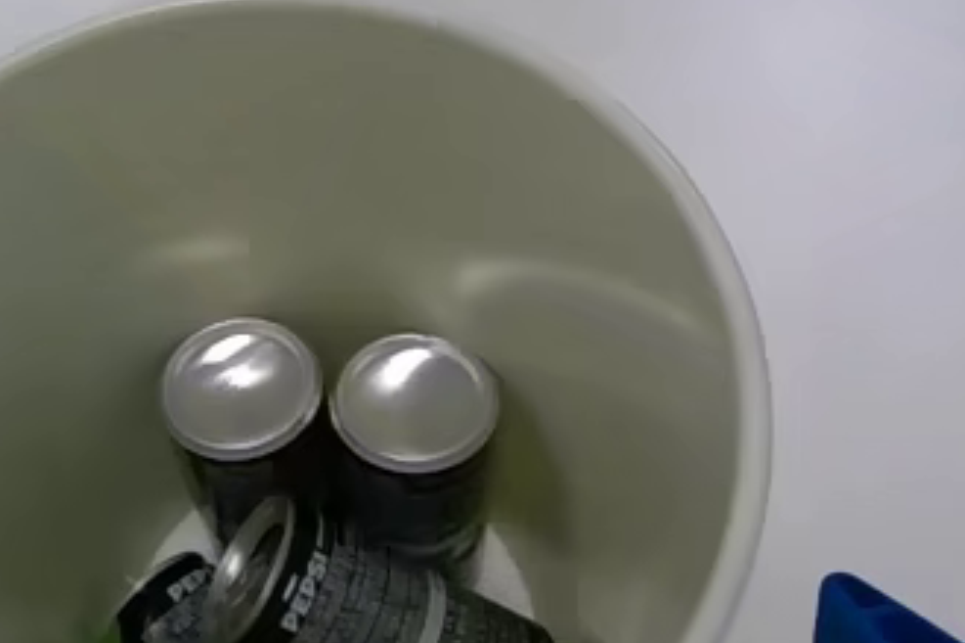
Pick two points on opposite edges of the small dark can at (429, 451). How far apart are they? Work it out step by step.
Real size ≈ 4.1 cm
Edges: (341, 440), (487, 459)
Size in the image = √((487 - 341)² + (459 - 440)²) = 147 px
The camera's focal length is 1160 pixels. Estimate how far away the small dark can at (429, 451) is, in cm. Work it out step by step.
Depth = focal length · real size / size in the image = 1160 · 4.1 / 147 = 32.4 cm
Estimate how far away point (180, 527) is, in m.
0.425
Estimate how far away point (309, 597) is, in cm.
29.9
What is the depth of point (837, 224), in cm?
51.3
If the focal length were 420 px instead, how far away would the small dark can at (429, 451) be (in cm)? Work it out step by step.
Depth = focal length · real size / size in the image = 420 · 4.1 / 147 = 11.7 cm
